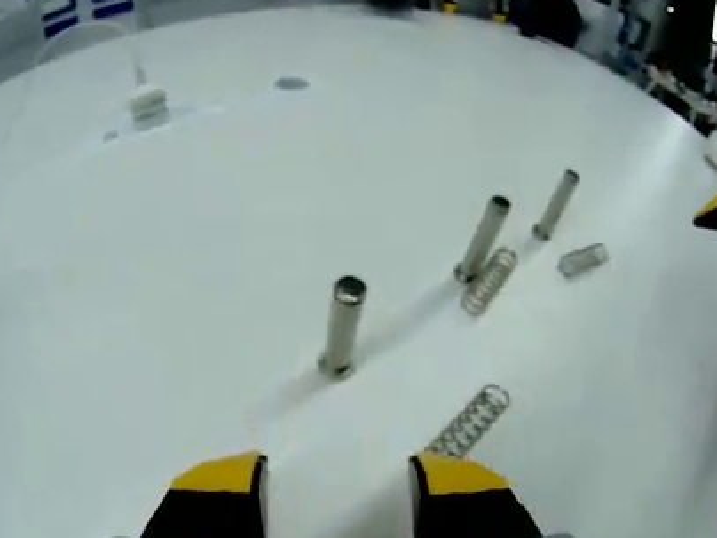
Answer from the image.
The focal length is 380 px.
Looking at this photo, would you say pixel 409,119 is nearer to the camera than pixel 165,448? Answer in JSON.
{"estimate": false}
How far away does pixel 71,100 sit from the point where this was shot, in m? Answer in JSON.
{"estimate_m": 0.357}
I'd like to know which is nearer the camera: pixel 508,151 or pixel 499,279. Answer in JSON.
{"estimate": "pixel 499,279"}
